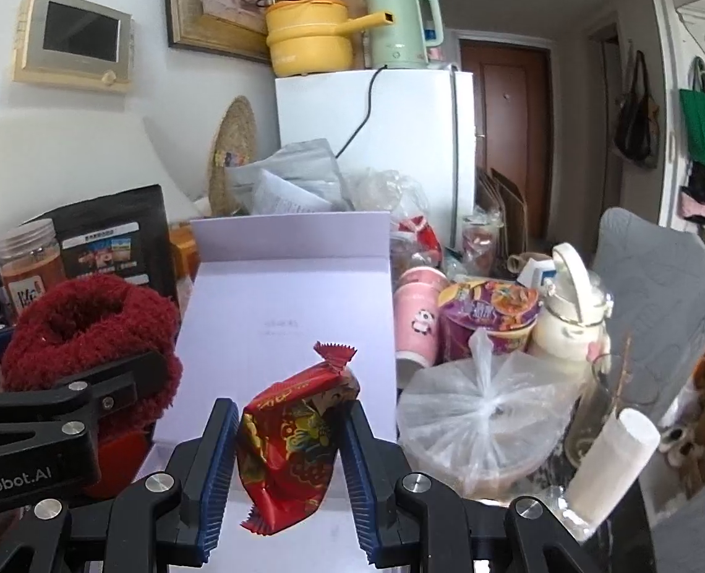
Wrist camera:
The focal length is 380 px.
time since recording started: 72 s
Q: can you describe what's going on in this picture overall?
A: a pair of black gripper jaws is in front of a pale box on a cluttered table, with bags, cups, jars and packaged food all around. behind the table there's a white fridge with a yellow pot on top, and a brown door further back.
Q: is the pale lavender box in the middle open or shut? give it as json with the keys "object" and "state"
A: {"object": "pale lavender box", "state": "open"}
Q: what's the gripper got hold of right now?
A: a shiny red wrapped packet
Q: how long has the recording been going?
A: it's been going for 72 seconds.
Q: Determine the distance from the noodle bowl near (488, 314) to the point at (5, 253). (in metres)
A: 0.495 m
